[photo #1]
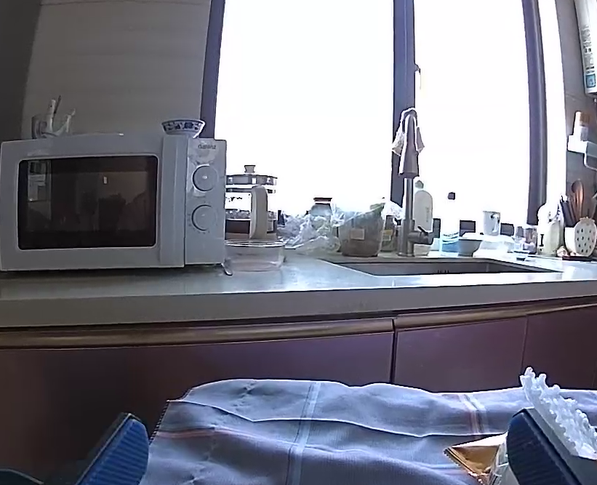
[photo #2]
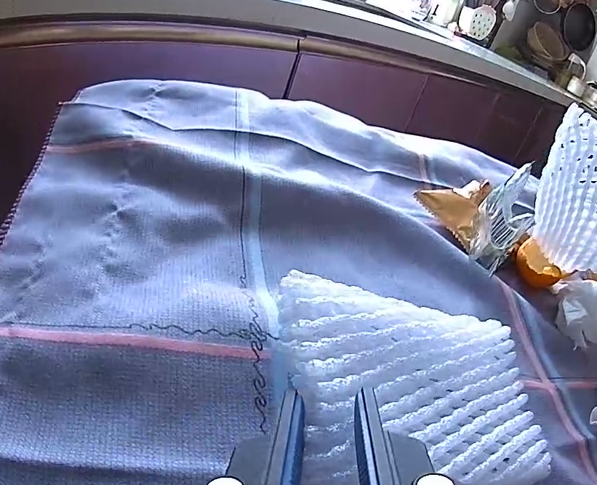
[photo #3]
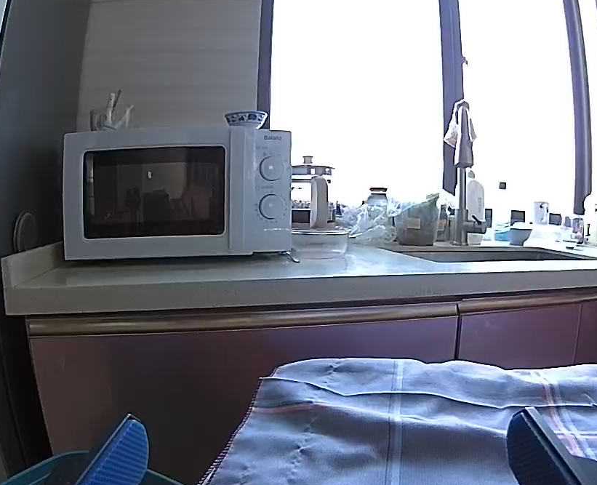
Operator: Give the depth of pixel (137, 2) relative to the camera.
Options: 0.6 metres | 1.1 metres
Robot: 1.1 metres
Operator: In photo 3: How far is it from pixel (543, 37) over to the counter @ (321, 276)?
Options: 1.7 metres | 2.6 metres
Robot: 1.7 metres
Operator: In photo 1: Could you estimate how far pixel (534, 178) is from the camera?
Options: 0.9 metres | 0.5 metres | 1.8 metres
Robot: 1.8 metres
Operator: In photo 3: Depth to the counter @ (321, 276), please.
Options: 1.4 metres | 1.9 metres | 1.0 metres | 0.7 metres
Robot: 0.7 metres
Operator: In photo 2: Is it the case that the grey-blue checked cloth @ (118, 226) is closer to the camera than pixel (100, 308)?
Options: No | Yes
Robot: No
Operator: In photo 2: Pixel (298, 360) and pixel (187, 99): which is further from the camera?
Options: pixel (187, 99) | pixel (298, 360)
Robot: pixel (187, 99)
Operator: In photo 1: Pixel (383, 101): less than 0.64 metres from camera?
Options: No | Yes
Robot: No
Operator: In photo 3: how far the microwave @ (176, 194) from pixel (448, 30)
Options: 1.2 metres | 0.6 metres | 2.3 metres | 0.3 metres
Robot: 1.2 metres
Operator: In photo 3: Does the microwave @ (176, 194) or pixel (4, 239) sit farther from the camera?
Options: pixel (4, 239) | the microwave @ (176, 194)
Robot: the microwave @ (176, 194)
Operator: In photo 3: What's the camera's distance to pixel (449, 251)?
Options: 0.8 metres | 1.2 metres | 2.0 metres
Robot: 1.2 metres
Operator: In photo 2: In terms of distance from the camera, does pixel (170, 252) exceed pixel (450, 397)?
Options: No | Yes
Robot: Yes
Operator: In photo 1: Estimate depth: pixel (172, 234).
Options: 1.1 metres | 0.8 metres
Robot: 0.8 metres
